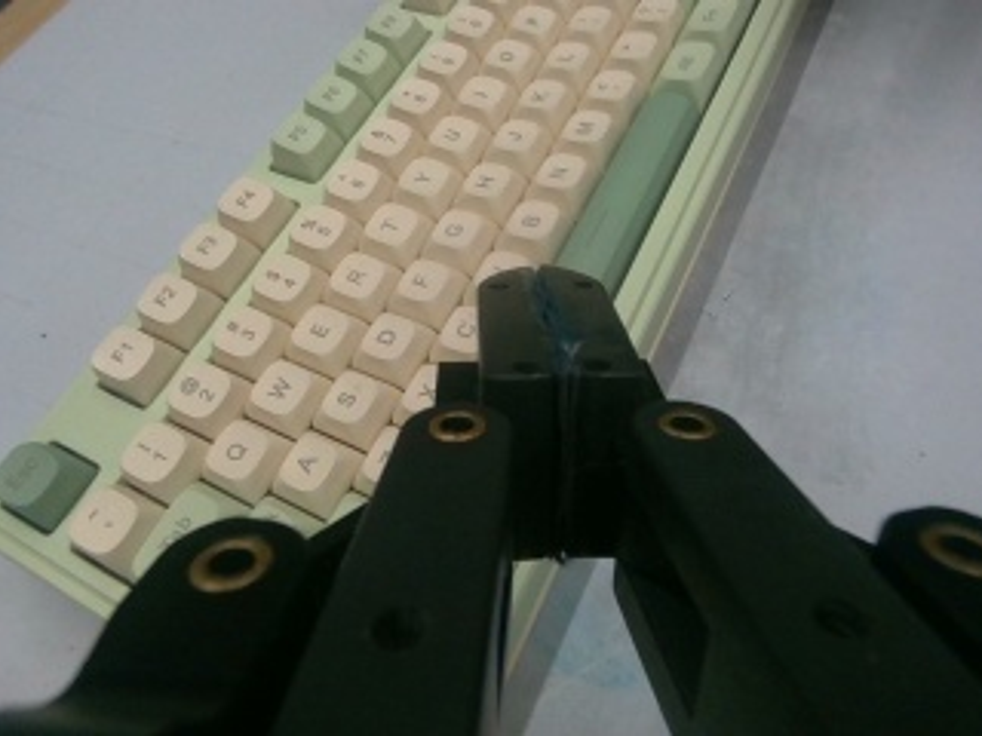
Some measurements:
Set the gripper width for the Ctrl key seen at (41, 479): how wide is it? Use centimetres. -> 1.9 centimetres.
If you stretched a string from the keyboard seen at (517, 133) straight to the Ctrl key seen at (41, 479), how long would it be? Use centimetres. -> 15.9 centimetres.
